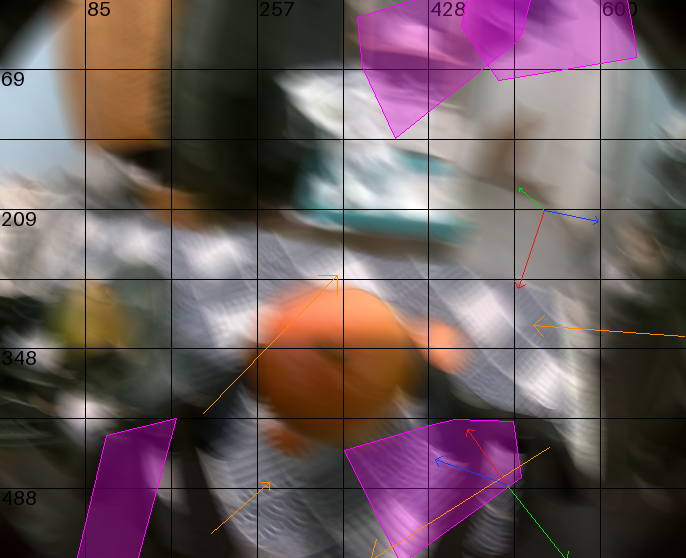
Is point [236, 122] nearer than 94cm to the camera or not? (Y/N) Y
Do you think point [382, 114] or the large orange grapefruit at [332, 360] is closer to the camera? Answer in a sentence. It's the large orange grapefruit at [332, 360].
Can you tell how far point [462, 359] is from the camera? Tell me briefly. Estimated at 30.6cm.
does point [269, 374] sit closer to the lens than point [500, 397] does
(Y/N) Y
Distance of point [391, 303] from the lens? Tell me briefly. Somewhere near 35.7cm.
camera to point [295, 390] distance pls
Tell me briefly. 8.1cm, roughly.
